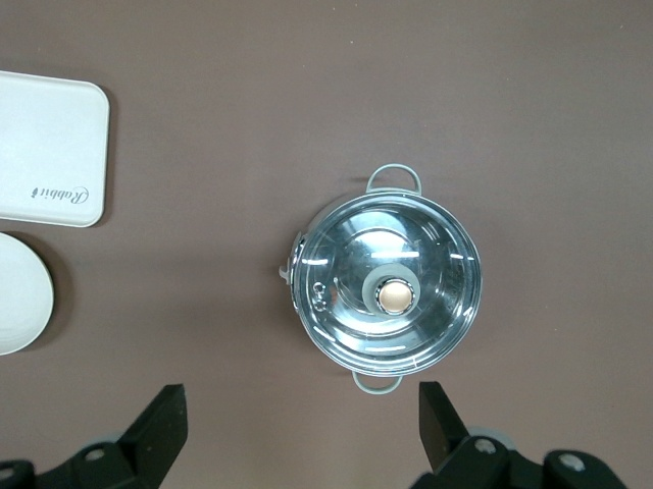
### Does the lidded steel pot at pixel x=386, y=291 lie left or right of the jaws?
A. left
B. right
B

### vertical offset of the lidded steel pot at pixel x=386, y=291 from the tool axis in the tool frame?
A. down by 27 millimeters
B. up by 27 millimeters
A

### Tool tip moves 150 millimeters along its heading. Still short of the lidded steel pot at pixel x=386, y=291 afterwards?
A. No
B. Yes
B

